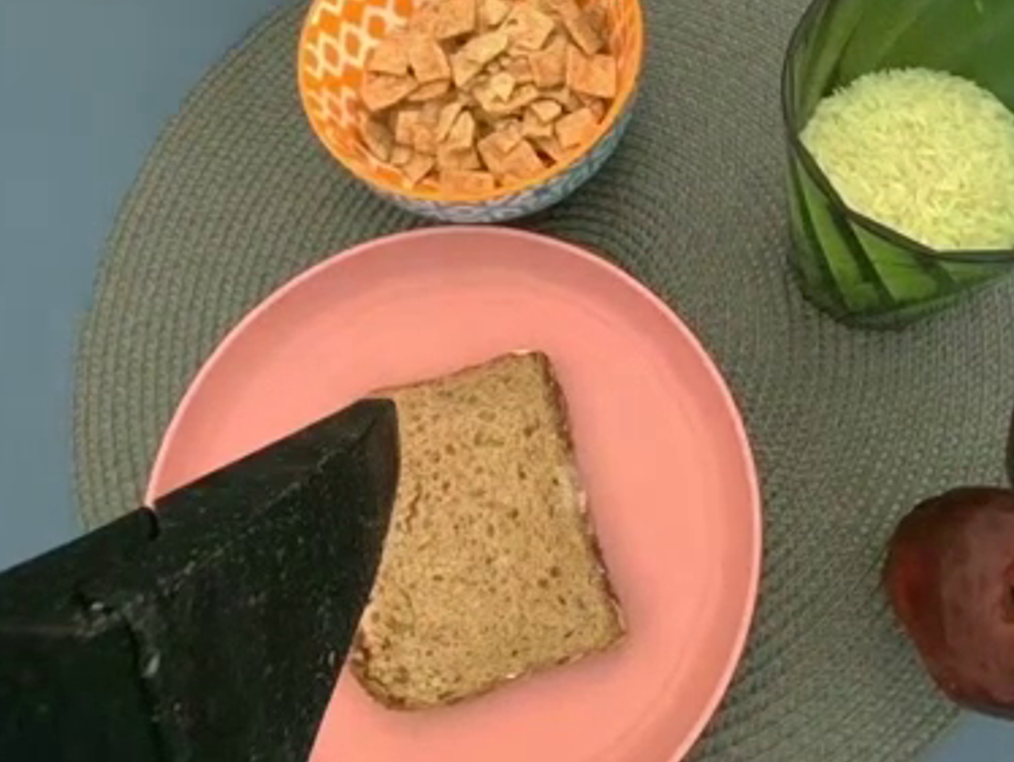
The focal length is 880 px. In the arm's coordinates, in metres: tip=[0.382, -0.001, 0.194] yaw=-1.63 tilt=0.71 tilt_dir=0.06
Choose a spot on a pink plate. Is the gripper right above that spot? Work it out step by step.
Pink plate: pixel (435, 299)
Spot straight below the gripper: (707, 530)
Error right in the picture ≈ -0.093 m
Error up in the picture ≈ 0.080 m
Picture right, in the arm's axes = (cos(yaw), sin(yaw)) = (cos(-1.63), sin(-1.63)) = (-0.059, -0.998)
Picture up, in the arm's axes = (-sin(yaw), cos(yaw)) = (0.998, -0.059)
Move = error right * picture right + error up * picture up = -0.093 * (-0.059, -0.998) + 0.080 * (0.998, -0.059) = (0.085, 0.088) m
New position = tip + move = (0.382, -0.001) + (0.085, 0.088) = (0.467, 0.087) m
Distance to move = sqrt(0.085^2 + 0.088^2) = 0.122 m
Lined up (within 0.02 m)? 0.122 >= 0.02, so no
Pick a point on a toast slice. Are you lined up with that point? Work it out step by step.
Toast slice: pixel (494, 603)
Spot straight below the gripper: (707, 530)
Error right in the picture ≈ -0.068 m
Error up in the picture ≈ -0.022 m
Picture right, in the arm's axes = (cos(yaw), sin(yaw)) = (cos(-1.63), sin(-1.63)) = (-0.059, -0.998)
Picture up, in the arm's axes = (-sin(yaw), cos(yaw)) = (0.998, -0.059)
Move = error right * picture right + error up * picture up = -0.068 * (-0.059, -0.998) + (-0.022) * (0.998, -0.059) = (-0.018, 0.069) m
New position = tip + move = (0.382, -0.001) + (-0.018, 0.069) = (0.364, 0.068) m
Distance to move = sqrt((-0.018)^2 + 0.069^2) = 0.071 m
Lined up (within 0.02 m)? 0.071 >= 0.02, so no
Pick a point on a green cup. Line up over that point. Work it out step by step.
Green cup: pixel (971, 9)
Spot straight below the gripper: (707, 530)
Error right in the picture ≈ 0.079 m
Error up in the picture ≈ 0.134 m
Picture right, in the arm's axes = (cos(yaw), sin(yaw)) = (cos(-1.63), sin(-1.63)) = (-0.059, -0.998)
Picture up, in the arm's axes = (-sin(yaw), cos(yaw)) = (0.998, -0.059)
Move = error right * picture right + error up * picture up = 0.079 * (-0.059, -0.998) + 0.134 * (0.998, -0.059) = (0.129, -0.087) m
New position = tip + move = (0.382, -0.001) + (0.129, -0.087) = (0.511, -0.088) m
Distance to move = sqrt(0.129^2 + (-0.087)^2) = 0.156 m
Already lined up (within 0.02 m)? 0.156 >= 0.02, so no
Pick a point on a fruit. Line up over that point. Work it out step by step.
Fruit: pixel (977, 606)
Spot straight below the gripper: (707, 530)
Error right in the picture ≈ 0.067 m
Error up in the picture ≈ -0.023 m
Picture right, in the arm's axes = (cos(yaw), sin(yaw)) = (cos(-1.63), sin(-1.63)) = (-0.059, -0.998)
Picture up, in the arm's axes = (-sin(yaw), cos(yaw)) = (0.998, -0.059)
Move = error right * picture right + error up * picture up = 0.067 * (-0.059, -0.998) + (-0.023) * (0.998, -0.059) = (-0.027, -0.066) m
New position = tip + move = (0.382, -0.001) + (-0.027, -0.066) = (0.355, -0.067) m
Distance to move = sqrt((-0.027)^2 + (-0.066)^2) = 0.071 m
Already lined up (within 0.02 m)? 0.071 >= 0.02, so no
